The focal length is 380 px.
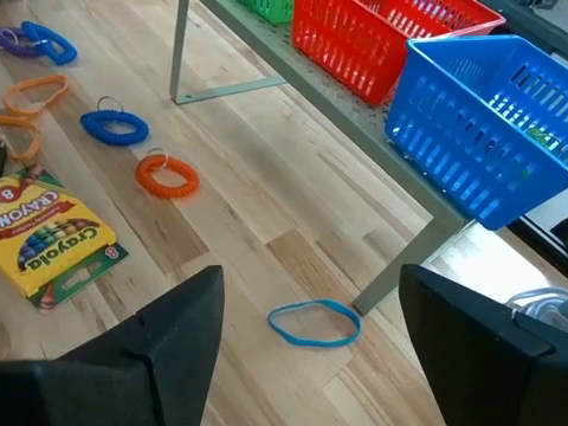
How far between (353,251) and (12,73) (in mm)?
394

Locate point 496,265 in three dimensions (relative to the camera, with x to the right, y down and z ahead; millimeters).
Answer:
(233, 58, 415)

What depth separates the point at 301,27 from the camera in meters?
0.283

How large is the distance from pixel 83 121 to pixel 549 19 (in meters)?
3.971

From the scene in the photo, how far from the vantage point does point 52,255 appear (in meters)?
0.272

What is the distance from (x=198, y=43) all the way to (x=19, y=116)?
0.263m

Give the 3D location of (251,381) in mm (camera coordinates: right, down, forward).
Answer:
(-23, 119, 267)

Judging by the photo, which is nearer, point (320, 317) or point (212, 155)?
point (320, 317)

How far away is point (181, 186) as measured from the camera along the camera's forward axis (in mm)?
354

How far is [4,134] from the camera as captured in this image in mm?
338

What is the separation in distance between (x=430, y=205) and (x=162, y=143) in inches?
10.71

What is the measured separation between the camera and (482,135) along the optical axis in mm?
194

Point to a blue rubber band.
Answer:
(314, 322)

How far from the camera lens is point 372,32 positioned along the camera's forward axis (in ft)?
0.792

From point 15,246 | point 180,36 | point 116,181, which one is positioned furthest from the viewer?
point 180,36

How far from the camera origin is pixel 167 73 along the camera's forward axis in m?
0.466

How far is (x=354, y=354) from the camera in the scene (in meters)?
0.303

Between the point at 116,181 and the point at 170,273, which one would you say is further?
the point at 116,181
